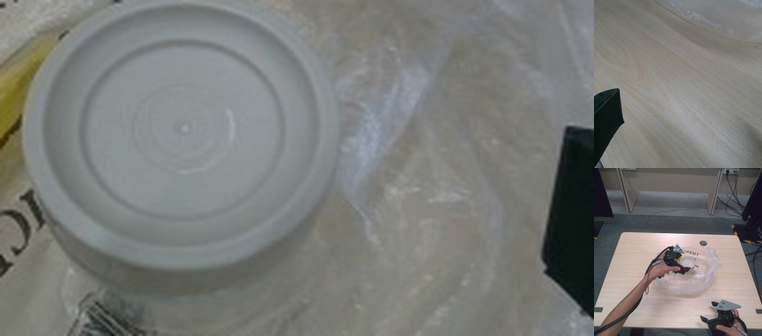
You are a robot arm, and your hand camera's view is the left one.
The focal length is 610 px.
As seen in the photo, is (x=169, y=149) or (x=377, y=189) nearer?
(x=169, y=149)

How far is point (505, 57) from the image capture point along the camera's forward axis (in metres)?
0.224

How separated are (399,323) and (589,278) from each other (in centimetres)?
13.2

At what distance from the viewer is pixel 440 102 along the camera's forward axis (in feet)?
0.796

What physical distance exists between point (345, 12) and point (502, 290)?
0.402ft

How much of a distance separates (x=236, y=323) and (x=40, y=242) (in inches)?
2.89

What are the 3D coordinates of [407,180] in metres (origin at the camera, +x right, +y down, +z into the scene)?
(0.040, 0.004, 0.233)

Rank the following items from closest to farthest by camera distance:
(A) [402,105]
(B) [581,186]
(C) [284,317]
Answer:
1. (B) [581,186]
2. (C) [284,317]
3. (A) [402,105]

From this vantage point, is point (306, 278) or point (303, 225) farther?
point (306, 278)

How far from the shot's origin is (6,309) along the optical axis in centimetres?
18.9

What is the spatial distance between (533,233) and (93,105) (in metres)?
0.174

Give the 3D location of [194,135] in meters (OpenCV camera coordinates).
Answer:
(-0.026, -0.008, 0.151)

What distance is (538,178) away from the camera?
249 millimetres

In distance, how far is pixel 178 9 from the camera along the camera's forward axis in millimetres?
161

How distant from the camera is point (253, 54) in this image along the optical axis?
16.0cm

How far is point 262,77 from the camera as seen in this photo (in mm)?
159

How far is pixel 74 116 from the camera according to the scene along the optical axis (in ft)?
0.480

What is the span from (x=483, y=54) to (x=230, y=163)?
0.424 feet

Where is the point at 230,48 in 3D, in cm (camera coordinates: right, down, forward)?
(-1.8, -3.2, 16.0)

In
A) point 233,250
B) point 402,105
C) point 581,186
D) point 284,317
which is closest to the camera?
point 581,186

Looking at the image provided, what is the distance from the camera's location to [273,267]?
0.489 ft

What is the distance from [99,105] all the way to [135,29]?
0.024 meters

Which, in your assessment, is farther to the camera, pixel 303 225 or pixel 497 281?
pixel 497 281
